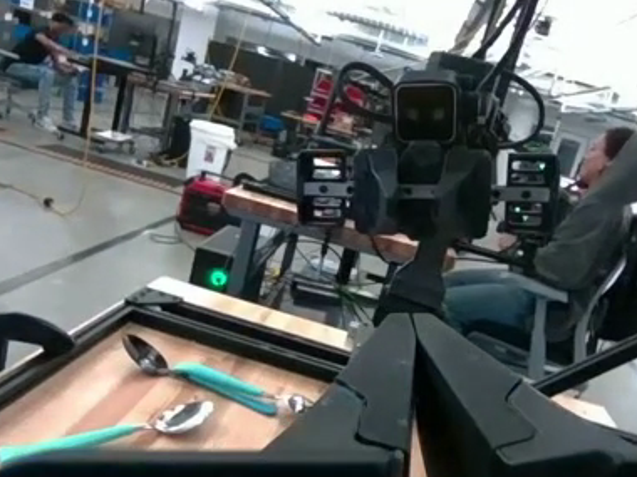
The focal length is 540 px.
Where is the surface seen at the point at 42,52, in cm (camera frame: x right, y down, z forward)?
(-251.2, -170.4, 519.1)

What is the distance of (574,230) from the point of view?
1.634m

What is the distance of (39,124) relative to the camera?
217.43 inches

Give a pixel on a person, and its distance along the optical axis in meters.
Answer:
(587, 226), 1.612 meters

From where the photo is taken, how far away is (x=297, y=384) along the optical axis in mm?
699

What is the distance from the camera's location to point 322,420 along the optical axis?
0.207 feet

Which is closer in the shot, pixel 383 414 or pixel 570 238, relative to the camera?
pixel 383 414

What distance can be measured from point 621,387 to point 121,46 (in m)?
4.981

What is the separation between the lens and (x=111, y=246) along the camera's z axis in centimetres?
346.6

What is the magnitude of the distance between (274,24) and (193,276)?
143.33 inches

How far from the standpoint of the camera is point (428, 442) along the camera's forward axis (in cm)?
8.7

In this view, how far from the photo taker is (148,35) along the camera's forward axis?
5186 mm

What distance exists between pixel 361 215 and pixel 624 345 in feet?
1.543

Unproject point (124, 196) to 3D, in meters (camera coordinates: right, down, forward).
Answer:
(-1.571, -0.341, 4.590)

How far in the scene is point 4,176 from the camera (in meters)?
4.268

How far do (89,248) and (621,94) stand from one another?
4567 millimetres

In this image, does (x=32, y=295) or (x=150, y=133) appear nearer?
(x=32, y=295)

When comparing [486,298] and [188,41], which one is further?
[188,41]
